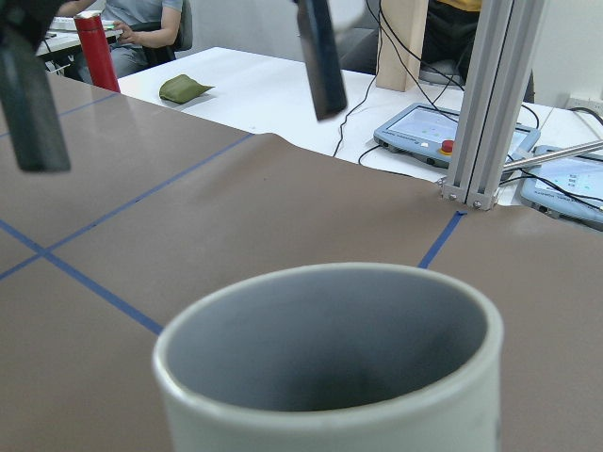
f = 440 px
Need to know how much deeper the point at (x=102, y=144) is than the point at (x=276, y=187). Tell me briefly.
Looks like 137mm.
Work out which of the point at (x=501, y=195) and the point at (x=221, y=57) is closer to the camera. Tell me briefly.
The point at (x=501, y=195) is the nearer one.
I need to know which of the point at (x=170, y=202) and the point at (x=218, y=59) is farther from the camera. Tell me briefly.
The point at (x=218, y=59), I'd say.
Estimate how far from the lens the point at (x=348, y=181) is. Tell me briefly.
Around 655mm.
